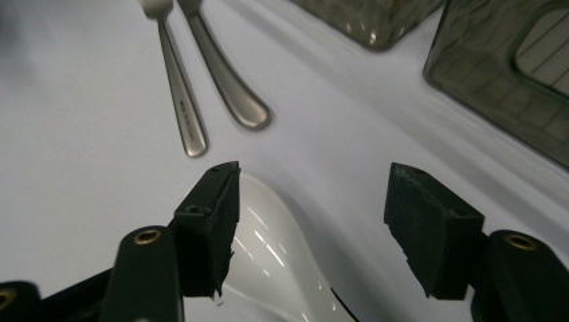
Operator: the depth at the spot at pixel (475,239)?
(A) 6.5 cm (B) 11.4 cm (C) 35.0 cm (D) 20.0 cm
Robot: (A)
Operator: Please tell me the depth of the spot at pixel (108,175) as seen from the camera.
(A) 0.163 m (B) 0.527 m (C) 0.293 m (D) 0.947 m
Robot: (A)
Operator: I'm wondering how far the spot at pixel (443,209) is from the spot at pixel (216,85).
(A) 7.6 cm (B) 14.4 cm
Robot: (B)
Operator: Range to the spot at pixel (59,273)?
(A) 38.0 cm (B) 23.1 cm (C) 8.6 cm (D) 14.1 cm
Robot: (D)
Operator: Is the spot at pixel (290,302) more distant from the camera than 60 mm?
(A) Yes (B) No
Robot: (A)
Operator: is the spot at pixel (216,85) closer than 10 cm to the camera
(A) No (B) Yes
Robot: (A)
